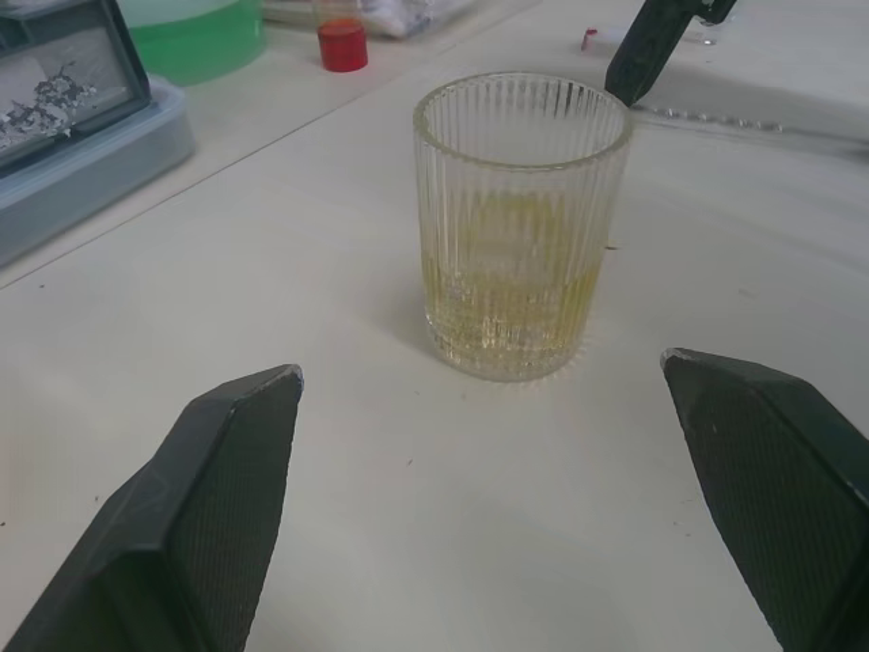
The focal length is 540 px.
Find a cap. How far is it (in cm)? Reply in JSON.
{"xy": [342, 46], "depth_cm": 40.8}
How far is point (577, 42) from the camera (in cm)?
44.5
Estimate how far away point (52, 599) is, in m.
0.054
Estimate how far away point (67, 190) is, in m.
0.275
